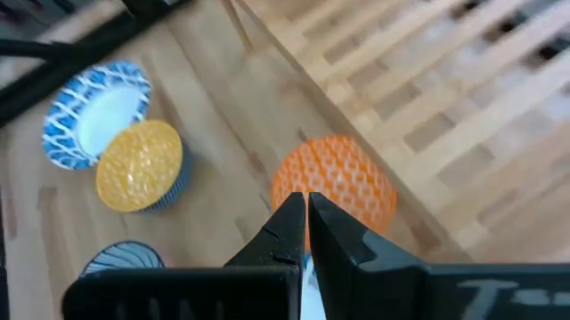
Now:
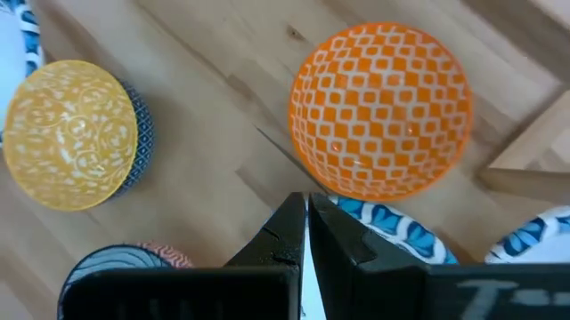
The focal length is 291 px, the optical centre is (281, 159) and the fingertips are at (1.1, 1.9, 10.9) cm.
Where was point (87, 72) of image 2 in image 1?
[165, 130]
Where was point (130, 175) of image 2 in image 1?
[161, 201]
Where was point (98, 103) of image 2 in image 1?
[163, 151]
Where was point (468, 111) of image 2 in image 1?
[391, 202]
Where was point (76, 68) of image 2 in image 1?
[160, 126]
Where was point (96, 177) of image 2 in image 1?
[141, 198]
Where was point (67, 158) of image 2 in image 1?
[129, 181]
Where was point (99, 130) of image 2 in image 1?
[156, 168]
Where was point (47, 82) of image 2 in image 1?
[140, 130]
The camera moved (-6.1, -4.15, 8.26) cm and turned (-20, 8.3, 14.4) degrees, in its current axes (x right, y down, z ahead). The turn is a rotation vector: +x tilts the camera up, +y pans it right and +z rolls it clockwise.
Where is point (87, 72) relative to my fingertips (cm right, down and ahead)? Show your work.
In image 1: (165, 130)
Lens distortion: small
Without the rotation = (165, 130) rotated by (20, -8.3, -14.4) degrees = (81, 56)
Shift in y = 56 − 72 = -16 px
Pixels from centre = 56 − 159 = -103 px
Depth = (focal length × move down − pixels from centre × move ahead) ÷ shift = (291 × (-4.15) − (-103) × 8.26) ÷ (-16) = (-1207.65 − (-850.78)) ÷ (-16) = -356.87 ÷ (-16) = 22.3 cm
Right of the camera ≈ -15.0 cm
Down from the camera ≈ -6.8 cm
From the fingertips = (right, down, depth) − fingertips = (-15.0, -6.8, 22.3) − (1.1, 1.9, 10.9) = (-16.1, -8.7, 11.4) cm
Would closing now pinch that exact spot? no
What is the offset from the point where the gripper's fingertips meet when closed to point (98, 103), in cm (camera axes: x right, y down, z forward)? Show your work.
In image 1: (163, 151)
Lens distortion: small
Without the rotation = (163, 151) rotated by (20, -8.3, -14.4) degrees = (90, 81)
Shift in y = 81 − 103 = -22 px
Pixels from centre = 81 − 159 = -78 px
Depth = (focal length × move down − pixels from centre × move ahead) ÷ shift = (291 × (-4.15) − (-78) × 8.26) ÷ (-22) = (-1207.65 − (-644.28)) ÷ (-22) = -563.37 ÷ (-22) = 25.6 cm
Right of the camera ≈ -16.3 cm
Down from the camera ≈ -5.1 cm
From the fingertips = (right, down, depth) − fingertips = (-16.3, -5.1, 25.6) − (1.1, 1.9, 10.9) = (-17.4, -7.0, 14.7) cm
Would closing now pinch that exact spot? no
